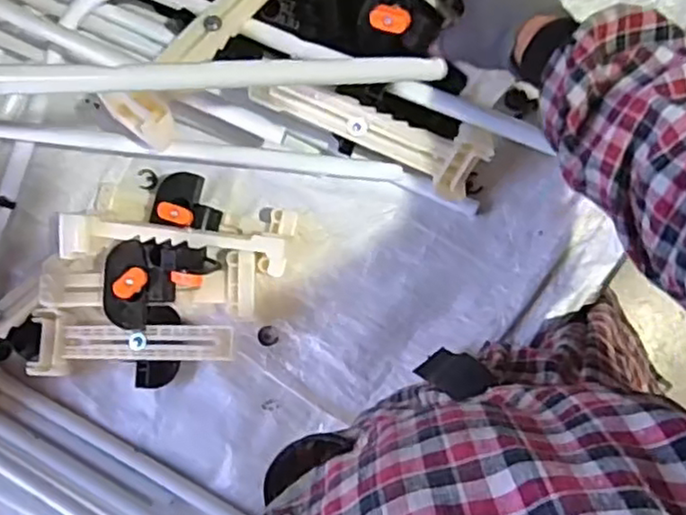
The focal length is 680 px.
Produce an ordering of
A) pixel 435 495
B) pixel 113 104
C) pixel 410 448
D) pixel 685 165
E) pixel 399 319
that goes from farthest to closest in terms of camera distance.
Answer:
pixel 399 319, pixel 113 104, pixel 685 165, pixel 410 448, pixel 435 495

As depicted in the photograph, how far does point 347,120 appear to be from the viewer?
56.6 centimetres

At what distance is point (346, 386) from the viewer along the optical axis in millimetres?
610

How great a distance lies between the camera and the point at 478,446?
0.794 feet

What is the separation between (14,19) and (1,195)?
6.33 inches

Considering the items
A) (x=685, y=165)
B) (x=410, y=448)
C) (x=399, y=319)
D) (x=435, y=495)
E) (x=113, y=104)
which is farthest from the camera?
(x=399, y=319)

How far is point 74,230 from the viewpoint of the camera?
582 mm

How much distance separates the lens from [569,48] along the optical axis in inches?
16.46

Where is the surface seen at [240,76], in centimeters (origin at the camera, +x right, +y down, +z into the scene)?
(-6.8, -11.9, 45.4)

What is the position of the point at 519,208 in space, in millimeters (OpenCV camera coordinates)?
(154, -42, 611)

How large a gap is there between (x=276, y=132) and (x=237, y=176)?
0.321 ft

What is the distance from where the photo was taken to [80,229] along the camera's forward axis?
1.910 feet

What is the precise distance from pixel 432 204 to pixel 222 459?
1.000 feet

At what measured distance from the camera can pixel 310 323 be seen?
62.7 cm

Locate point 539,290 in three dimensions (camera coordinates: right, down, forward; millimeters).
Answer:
(165, 29, 586)

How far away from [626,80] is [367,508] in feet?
1.000

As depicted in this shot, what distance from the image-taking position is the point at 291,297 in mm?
635

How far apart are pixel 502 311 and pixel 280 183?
0.232 metres

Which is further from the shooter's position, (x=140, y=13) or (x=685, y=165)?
(x=140, y=13)

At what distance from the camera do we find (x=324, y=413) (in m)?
0.613

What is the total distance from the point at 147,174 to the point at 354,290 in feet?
0.761

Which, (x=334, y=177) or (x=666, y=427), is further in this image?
(x=334, y=177)

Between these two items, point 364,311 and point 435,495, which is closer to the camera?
point 435,495
